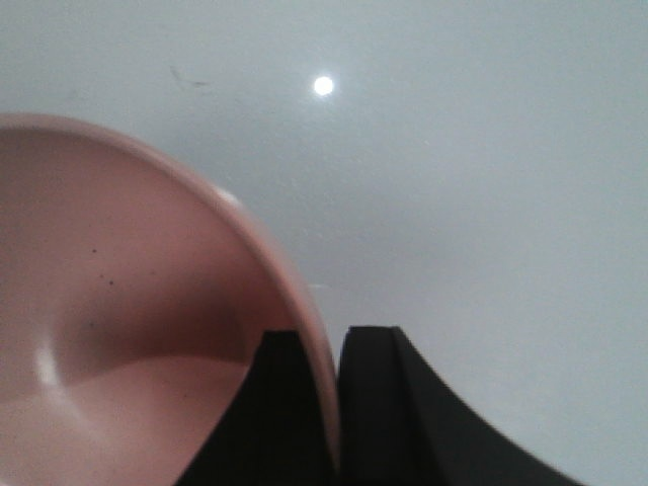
Prompt: Distance from the surface at column 474, row 431 to the surface at column 286, row 82 in centimetres? Round it.
Response: 28 centimeters

Prompt: Is the surface at column 178, row 354 less than 10 centimeters from the camera?
Response: No

Prompt: Estimate the distance from the camera to the surface at column 286, row 82. (Unit: centimetres) Round it.
Response: 33 centimeters

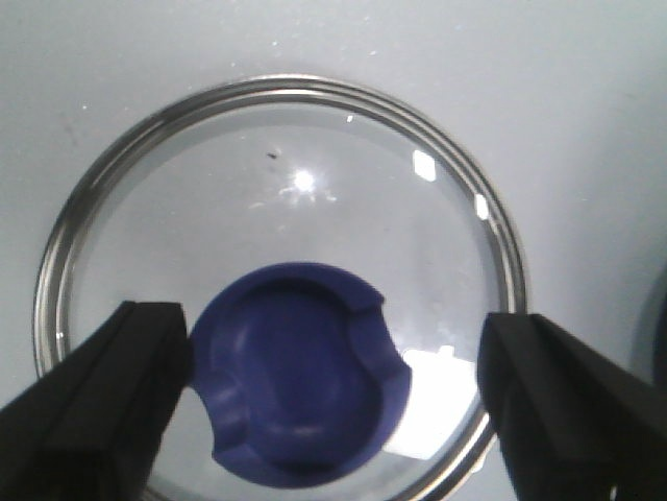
Prompt: Distance from the surface at column 569, row 114 to the surface at column 548, row 282 in centimetres? Round it.
Response: 7 centimeters

Prompt: Is the surface at column 588, row 108 less than 50 centimeters from the camera?
Response: Yes

Prompt: Estimate the distance from the camera to the surface at column 569, row 114. (Unit: centimetres) Round it.
Response: 20 centimeters

